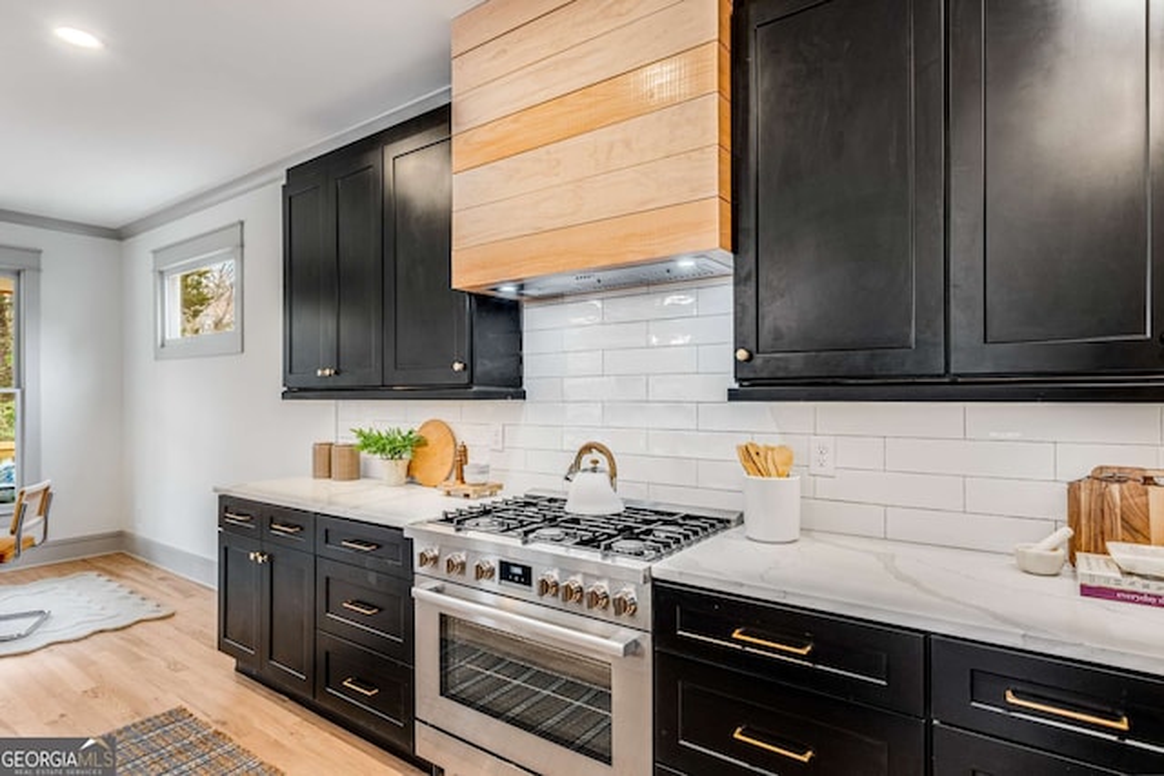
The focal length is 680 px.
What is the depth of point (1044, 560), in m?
1.599
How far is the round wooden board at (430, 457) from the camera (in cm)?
320.3
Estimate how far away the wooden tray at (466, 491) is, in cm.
281.6
